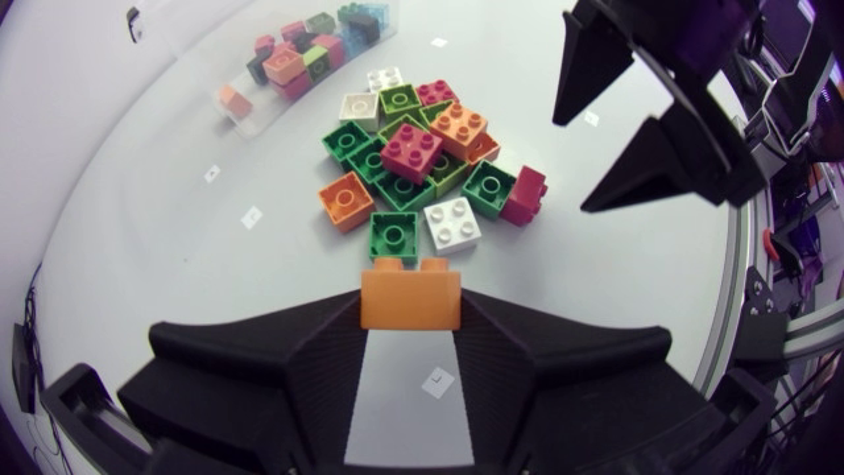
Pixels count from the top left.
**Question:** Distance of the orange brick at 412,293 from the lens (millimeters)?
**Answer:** 93 mm

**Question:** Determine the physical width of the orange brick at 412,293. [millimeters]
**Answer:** 19 mm

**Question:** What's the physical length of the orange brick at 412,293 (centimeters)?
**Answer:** 3.2 cm

